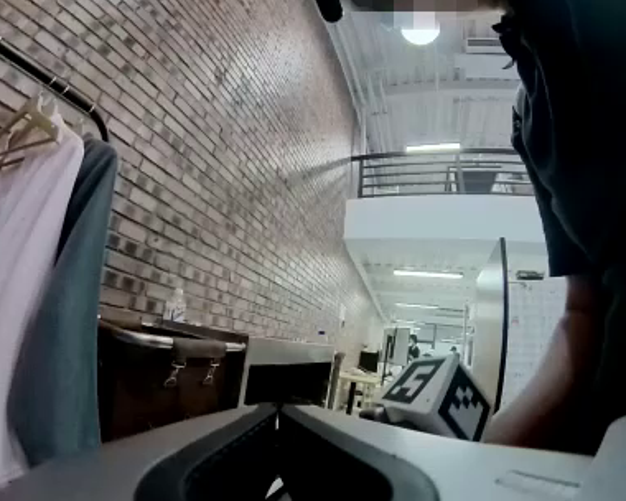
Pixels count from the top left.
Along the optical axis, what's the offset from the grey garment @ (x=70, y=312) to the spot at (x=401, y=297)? ~5.13 m
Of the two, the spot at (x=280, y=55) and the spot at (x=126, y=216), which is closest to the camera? The spot at (x=126, y=216)
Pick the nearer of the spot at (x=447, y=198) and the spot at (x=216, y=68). The spot at (x=216, y=68)
